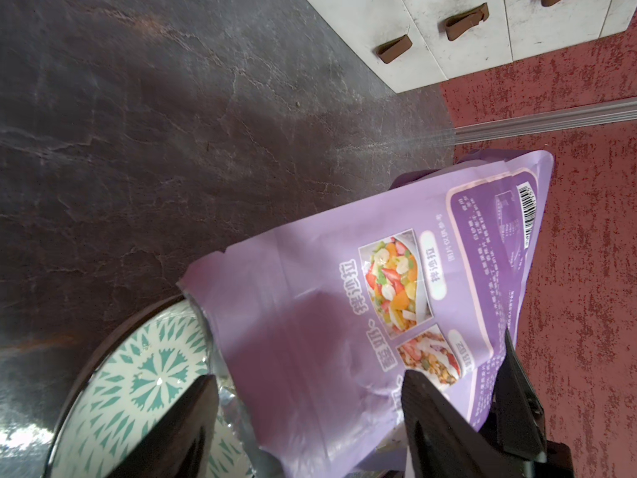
(1) Could you tell me the side and height adjustment to line the gripper up with the soft lilac foil pouch?
Solution: 0.5 cm left, 1.2 cm up.
(2) How much reach is still needed along the approach axis to get level with the soft lilac foil pouch?
Solution: 2.2 cm.
